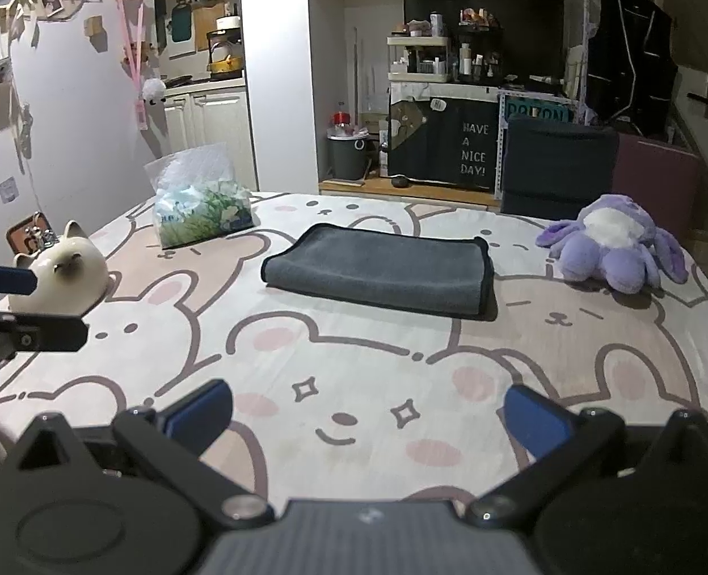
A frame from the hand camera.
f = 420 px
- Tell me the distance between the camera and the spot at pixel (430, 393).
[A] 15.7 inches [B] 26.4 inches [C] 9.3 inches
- [A]
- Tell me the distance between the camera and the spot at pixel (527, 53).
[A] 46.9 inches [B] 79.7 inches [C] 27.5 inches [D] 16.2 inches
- [B]
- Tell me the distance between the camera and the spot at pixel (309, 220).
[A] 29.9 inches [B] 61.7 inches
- [A]
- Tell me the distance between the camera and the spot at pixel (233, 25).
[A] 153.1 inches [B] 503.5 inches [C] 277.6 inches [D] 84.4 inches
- [D]
